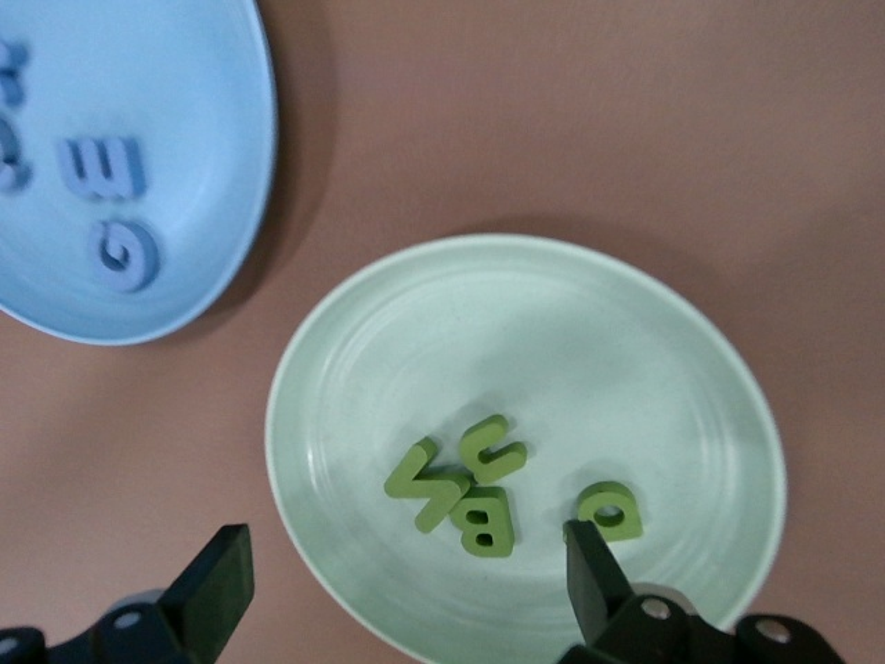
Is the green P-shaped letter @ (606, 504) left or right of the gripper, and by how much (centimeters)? Estimate: 7.6 centimetres right.
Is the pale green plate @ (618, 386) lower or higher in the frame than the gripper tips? The pale green plate @ (618, 386) is higher in the frame.
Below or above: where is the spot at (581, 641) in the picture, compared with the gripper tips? In the picture, the spot at (581, 641) is below the gripper tips.
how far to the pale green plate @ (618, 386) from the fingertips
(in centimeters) The fingertips are 9.6 centimetres from the pale green plate.
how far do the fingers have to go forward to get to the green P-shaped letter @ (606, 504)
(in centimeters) I'd say 4.8 centimetres.
